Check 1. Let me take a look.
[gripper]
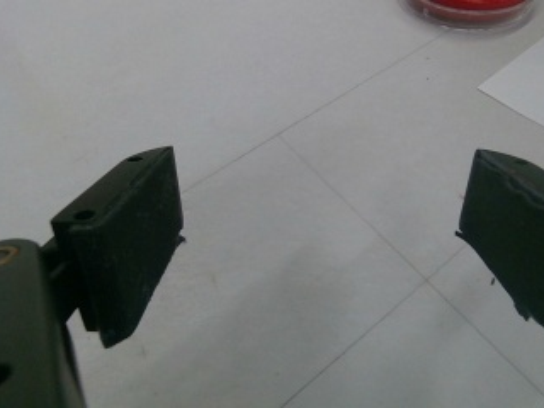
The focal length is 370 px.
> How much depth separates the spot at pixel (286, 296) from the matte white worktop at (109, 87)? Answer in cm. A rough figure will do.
The gap is 7 cm.
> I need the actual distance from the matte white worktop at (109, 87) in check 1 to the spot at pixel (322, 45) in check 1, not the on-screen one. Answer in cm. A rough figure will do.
Straight line: 12 cm.
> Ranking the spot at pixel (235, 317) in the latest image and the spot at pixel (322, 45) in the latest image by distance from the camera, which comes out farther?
The spot at pixel (322, 45) in the latest image is more distant.
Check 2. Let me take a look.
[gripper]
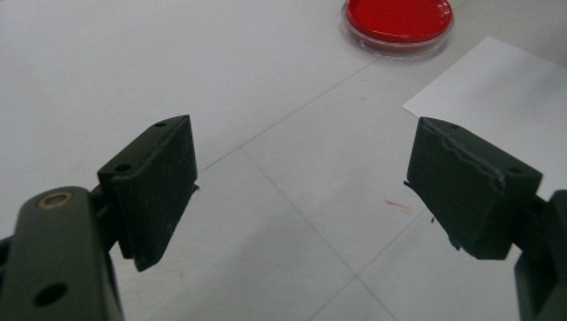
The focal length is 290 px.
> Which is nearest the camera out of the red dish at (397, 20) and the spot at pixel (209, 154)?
Closer: the spot at pixel (209, 154)
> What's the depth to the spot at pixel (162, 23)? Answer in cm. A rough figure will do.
I'd estimate 24 cm.
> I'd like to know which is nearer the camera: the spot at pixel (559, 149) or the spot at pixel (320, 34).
the spot at pixel (559, 149)
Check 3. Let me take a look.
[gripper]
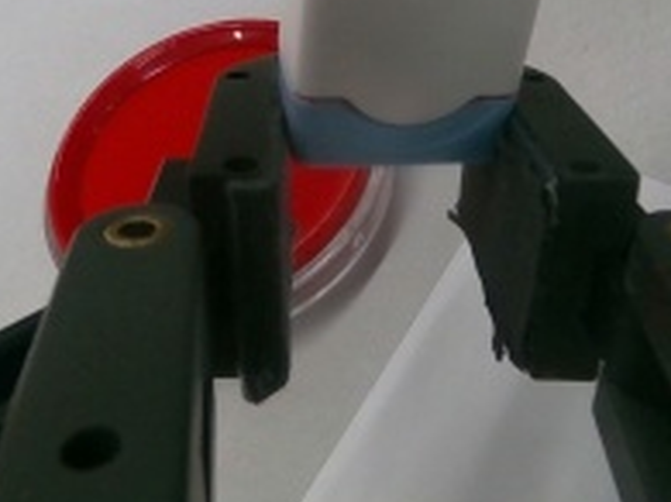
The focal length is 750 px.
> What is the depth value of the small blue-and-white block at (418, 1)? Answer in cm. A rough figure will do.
Estimated at 9 cm.
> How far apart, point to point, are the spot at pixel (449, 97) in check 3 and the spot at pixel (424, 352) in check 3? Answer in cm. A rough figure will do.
Close to 6 cm.
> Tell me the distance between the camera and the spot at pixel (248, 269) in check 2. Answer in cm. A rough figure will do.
It's 13 cm away.
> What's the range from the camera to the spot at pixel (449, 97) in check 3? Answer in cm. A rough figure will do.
I'd say 9 cm.
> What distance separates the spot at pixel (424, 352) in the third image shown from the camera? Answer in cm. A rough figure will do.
Close to 15 cm.
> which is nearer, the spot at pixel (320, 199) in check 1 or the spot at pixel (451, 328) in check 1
Pretty sure it's the spot at pixel (451, 328) in check 1.
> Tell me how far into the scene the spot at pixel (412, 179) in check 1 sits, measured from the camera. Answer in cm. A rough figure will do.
The spot at pixel (412, 179) in check 1 sits about 15 cm away.
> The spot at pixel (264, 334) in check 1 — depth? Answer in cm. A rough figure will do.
Its depth is about 13 cm.
